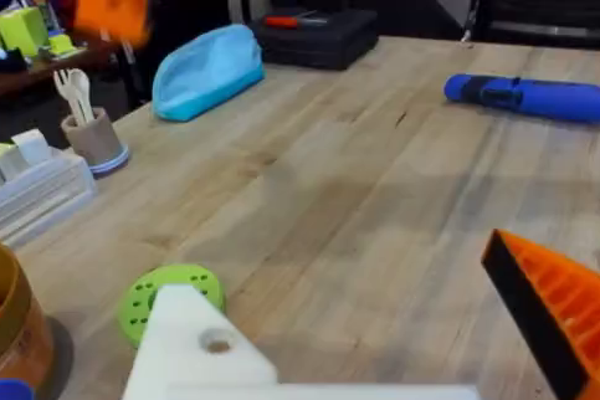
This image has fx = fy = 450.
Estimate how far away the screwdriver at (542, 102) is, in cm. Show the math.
Real span: about 4.4 cm
Edge pixels: (541, 116), (545, 80)
Apparent span = sqrt((545 - 541)^2 + (116 - 80)^2) = 36 px
Distance = focal length * real span / apparent span = 450 * 4.4 / 36 = 55.0 cm
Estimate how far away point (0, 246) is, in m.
0.332
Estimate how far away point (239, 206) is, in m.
0.509
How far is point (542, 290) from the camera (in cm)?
13.4
